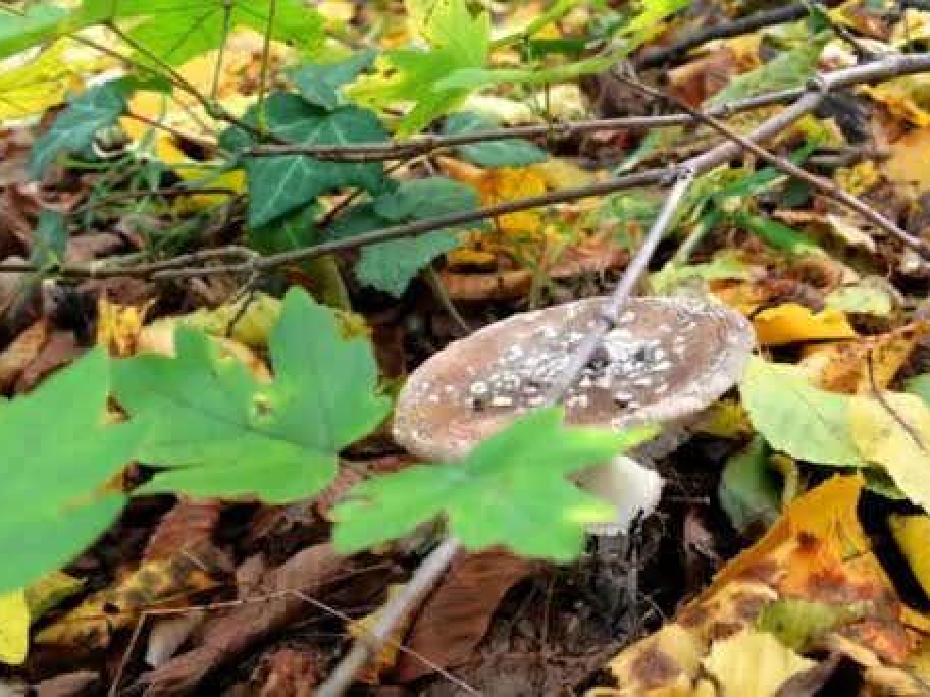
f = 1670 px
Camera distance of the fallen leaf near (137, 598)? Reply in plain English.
About 415 mm from the camera.

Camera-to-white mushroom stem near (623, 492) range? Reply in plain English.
Looks like 397 mm.

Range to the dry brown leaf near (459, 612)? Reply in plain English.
394 mm, roughly.

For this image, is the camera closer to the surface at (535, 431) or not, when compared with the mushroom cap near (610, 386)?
Yes.

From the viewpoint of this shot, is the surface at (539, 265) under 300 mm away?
No.

